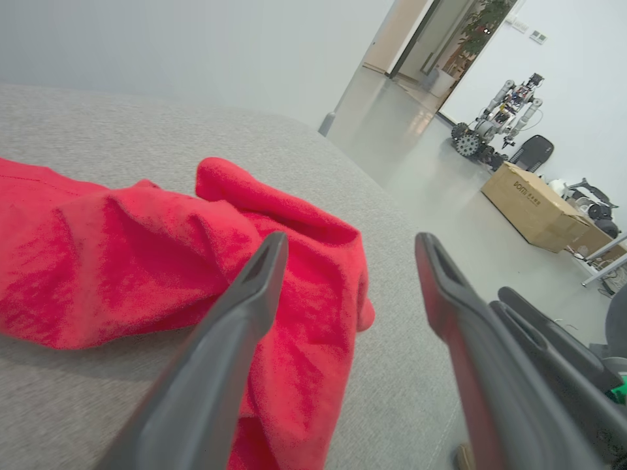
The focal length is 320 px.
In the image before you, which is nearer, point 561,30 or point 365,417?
point 365,417

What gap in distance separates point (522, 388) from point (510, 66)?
417.1 cm

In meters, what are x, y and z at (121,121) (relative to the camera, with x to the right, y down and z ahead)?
(-0.185, -0.109, 0.315)

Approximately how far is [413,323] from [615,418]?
7.92 inches

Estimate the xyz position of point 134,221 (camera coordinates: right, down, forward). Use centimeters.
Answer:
(-7.5, -0.6, 13.9)

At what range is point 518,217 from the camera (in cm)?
197.1

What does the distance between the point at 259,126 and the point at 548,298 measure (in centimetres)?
173.4

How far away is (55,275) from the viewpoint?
0.141 m

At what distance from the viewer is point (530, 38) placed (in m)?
3.014

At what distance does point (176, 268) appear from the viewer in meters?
0.142

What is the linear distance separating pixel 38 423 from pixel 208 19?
752 mm

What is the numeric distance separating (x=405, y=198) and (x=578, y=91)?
269.3 centimetres

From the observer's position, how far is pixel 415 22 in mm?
3660

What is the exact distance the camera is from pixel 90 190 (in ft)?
0.753

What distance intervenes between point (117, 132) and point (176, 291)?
0.747 ft

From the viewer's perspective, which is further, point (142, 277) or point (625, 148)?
point (625, 148)

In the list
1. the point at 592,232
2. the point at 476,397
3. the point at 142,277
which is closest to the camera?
the point at 476,397

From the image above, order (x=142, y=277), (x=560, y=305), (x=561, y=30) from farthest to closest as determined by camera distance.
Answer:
(x=561, y=30), (x=560, y=305), (x=142, y=277)

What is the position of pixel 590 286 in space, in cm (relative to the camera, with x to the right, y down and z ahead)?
(182.1, 34.7, 193.2)

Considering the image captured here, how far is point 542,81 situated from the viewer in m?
2.986

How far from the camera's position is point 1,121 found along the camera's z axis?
0.246m

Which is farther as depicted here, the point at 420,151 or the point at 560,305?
the point at 420,151

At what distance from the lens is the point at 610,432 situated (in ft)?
0.389
